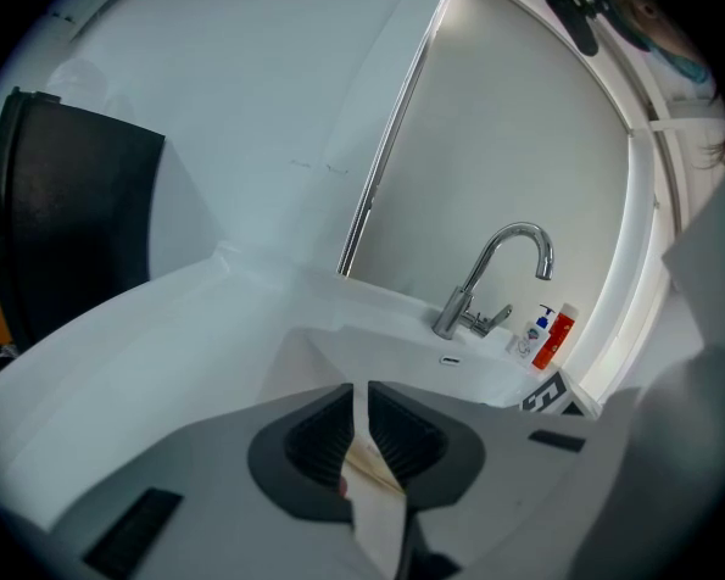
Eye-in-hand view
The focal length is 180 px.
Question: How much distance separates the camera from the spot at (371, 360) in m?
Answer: 0.295

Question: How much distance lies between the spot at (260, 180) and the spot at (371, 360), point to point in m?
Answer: 0.393

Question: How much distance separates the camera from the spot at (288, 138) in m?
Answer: 0.280

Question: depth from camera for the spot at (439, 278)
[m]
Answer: 0.550

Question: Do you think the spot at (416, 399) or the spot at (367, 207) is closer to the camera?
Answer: spot at (416, 399)

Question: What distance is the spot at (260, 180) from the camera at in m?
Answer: 0.301

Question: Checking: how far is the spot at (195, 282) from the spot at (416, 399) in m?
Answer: 0.326

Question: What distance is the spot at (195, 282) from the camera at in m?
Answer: 0.226

